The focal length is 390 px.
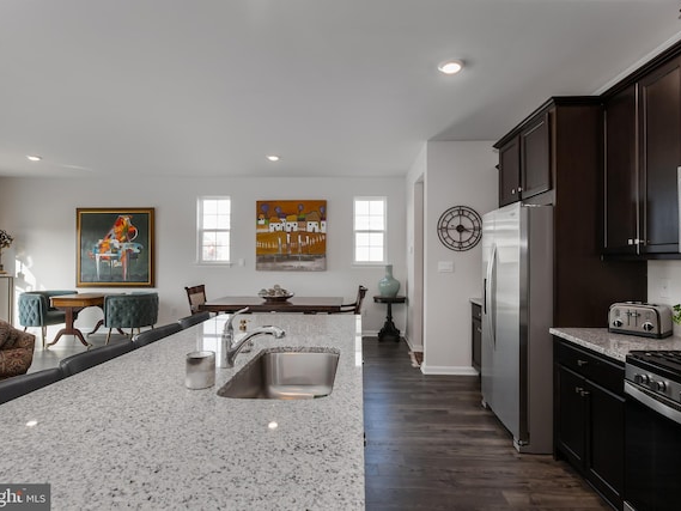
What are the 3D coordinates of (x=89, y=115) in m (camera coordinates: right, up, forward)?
(-2.33, 1.30, 3.72)

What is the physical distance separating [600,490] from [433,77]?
2.71m

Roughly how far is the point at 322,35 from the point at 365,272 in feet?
14.4

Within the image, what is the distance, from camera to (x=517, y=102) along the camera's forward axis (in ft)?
10.7

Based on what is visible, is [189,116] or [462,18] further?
[189,116]

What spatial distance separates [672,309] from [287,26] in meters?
2.75

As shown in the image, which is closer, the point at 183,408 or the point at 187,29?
the point at 183,408

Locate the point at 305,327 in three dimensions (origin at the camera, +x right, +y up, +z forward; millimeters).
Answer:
(-207, -434, 2391)

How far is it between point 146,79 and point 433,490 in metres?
3.32

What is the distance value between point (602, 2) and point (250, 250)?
543 cm

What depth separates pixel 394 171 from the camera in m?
6.00

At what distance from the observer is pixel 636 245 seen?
2.20m

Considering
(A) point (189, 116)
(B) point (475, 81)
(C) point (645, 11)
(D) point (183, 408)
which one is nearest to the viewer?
(D) point (183, 408)

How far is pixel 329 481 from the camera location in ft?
2.42

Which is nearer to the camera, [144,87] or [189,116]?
[144,87]

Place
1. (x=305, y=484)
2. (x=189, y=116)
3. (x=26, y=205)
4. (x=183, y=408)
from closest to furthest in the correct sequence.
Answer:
(x=305, y=484), (x=183, y=408), (x=189, y=116), (x=26, y=205)

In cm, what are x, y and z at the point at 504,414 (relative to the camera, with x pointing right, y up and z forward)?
(118, -114, 280)

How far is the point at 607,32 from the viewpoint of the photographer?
7.35 feet

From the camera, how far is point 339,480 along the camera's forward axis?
29.2 inches

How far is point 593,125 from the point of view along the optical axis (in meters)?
2.53

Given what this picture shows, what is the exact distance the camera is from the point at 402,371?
4.34m

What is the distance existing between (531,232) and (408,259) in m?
3.48

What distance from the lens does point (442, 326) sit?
13.9ft
